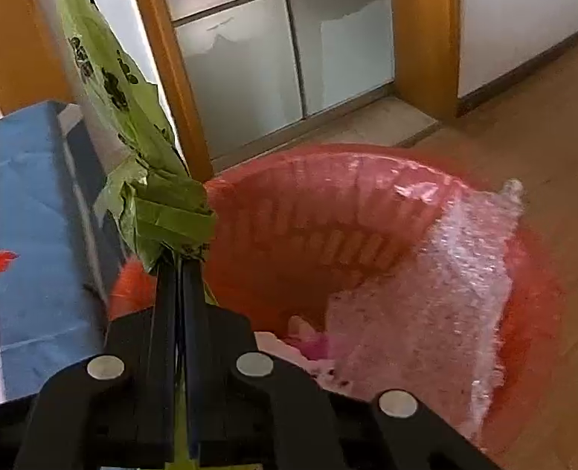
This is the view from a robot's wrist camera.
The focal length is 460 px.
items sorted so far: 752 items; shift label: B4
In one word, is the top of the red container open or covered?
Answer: Open
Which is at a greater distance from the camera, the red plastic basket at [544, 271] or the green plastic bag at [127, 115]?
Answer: The red plastic basket
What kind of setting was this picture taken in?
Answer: It looks like an indoor room with a brownish floor and a wood-framed door or panel in the background.
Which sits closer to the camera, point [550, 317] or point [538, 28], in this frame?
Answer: Point [550, 317]
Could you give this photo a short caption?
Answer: Gripper holding green plastic over a red bin
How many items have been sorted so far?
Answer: 752 items
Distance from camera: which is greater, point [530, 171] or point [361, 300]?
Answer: Point [530, 171]
